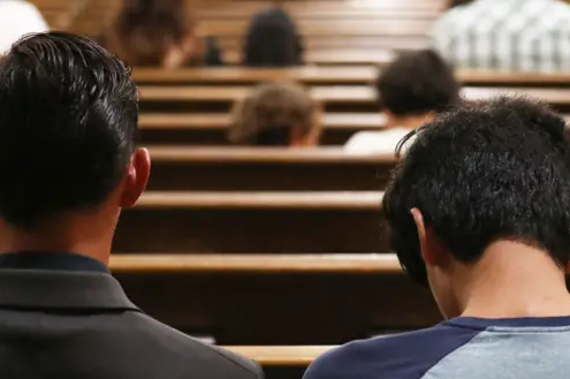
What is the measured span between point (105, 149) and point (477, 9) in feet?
19.4

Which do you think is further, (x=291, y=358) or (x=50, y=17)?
(x=50, y=17)

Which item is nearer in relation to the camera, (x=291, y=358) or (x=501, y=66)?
(x=291, y=358)

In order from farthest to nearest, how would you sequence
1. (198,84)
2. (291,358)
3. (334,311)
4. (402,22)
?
(402,22) → (198,84) → (334,311) → (291,358)

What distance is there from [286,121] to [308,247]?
1.35 meters

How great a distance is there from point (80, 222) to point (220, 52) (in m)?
6.99

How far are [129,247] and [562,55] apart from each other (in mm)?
3541

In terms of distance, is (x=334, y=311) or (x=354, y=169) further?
(x=354, y=169)

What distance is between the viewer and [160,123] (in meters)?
6.54

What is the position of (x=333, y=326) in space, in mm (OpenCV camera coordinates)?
(88, 248, 3854)

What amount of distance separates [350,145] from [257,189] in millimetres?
490

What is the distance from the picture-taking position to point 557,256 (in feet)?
7.55

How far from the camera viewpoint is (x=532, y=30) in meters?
7.96

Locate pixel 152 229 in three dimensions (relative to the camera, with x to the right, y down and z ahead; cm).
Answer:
(-29, 9, 472)

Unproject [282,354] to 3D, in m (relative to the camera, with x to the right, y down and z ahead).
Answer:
(0.00, 0.23, 3.01)

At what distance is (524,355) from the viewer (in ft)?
7.03

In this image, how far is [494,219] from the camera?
2.30 meters

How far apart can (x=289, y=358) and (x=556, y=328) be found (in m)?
0.85

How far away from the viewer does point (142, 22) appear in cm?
853

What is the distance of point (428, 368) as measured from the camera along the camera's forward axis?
2185mm

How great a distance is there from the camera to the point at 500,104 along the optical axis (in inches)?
98.1

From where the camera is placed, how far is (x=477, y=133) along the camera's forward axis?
7.83 feet

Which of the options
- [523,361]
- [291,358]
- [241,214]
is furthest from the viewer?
[241,214]
